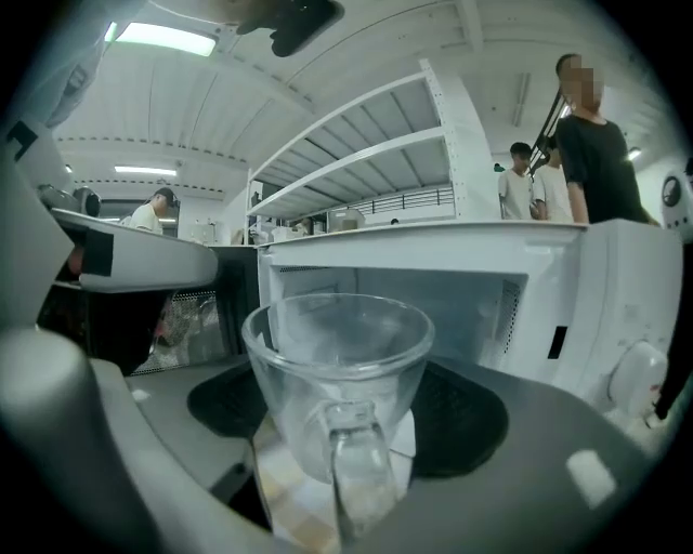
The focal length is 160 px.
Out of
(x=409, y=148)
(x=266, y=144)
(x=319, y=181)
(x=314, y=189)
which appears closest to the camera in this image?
(x=409, y=148)

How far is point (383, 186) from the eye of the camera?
112.2 cm

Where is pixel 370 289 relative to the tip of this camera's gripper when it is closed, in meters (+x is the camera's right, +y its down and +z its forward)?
(0.082, -0.011, 0.336)

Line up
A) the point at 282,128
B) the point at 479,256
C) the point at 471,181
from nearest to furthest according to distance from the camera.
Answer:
the point at 479,256 < the point at 471,181 < the point at 282,128

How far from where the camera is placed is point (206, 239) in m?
3.374

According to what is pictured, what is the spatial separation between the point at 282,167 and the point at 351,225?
1008mm

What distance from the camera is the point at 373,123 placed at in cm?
89.4

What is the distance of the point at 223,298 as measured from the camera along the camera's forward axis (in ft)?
0.661

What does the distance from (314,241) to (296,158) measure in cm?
159.4

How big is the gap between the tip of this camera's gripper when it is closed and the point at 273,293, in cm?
16.3

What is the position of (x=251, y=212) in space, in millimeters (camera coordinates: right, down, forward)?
(-973, -653, 1544)

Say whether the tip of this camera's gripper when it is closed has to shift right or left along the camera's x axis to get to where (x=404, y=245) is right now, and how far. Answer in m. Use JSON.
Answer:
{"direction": "right", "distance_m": 0.051}

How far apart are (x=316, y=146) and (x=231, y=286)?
1.433 m

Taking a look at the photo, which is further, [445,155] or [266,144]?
[266,144]

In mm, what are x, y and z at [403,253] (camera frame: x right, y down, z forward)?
(43, -15, 114)

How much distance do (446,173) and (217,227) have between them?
4.942 m

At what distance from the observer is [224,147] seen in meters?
2.030

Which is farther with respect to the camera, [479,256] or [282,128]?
[282,128]

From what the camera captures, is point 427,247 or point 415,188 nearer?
point 427,247

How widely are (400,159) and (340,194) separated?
624 millimetres

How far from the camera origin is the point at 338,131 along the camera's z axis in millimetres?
978

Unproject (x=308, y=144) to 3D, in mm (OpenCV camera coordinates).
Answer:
(-287, -1051, 1106)

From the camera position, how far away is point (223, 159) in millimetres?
2270

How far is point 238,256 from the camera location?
20.5cm

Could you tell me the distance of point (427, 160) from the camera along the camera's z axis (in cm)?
73.0

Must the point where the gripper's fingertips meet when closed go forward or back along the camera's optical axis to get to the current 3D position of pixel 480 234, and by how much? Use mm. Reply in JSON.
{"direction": "back", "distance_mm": 25}

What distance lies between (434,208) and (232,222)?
6382 millimetres
